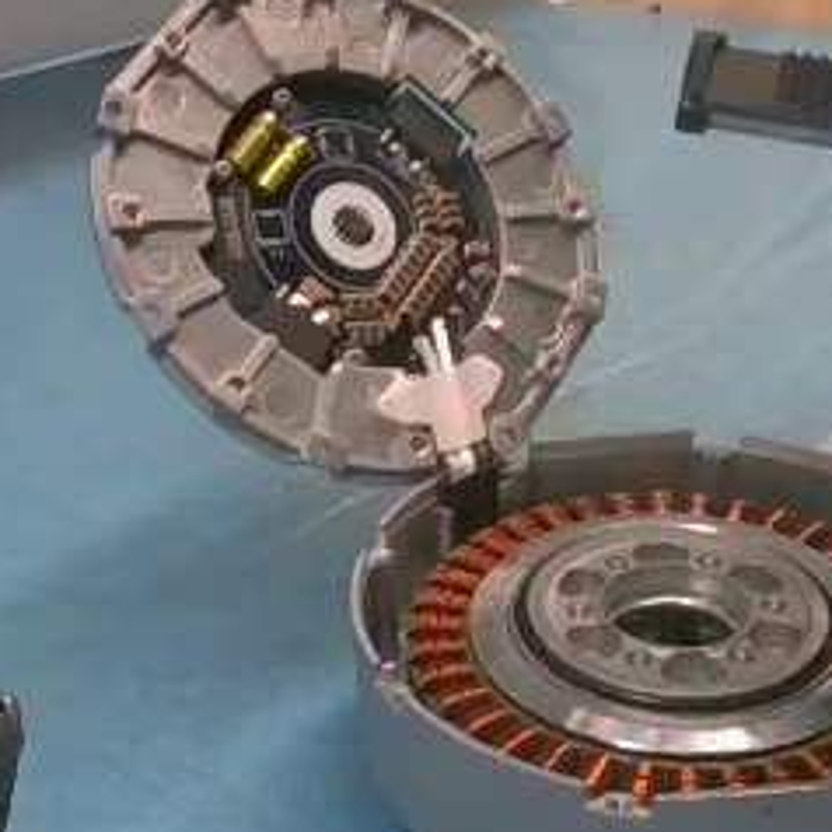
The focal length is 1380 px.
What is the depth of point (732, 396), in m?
0.312
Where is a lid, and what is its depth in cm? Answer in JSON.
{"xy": [344, 221], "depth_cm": 22.8}
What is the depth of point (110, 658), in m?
0.243
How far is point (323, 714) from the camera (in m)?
0.226
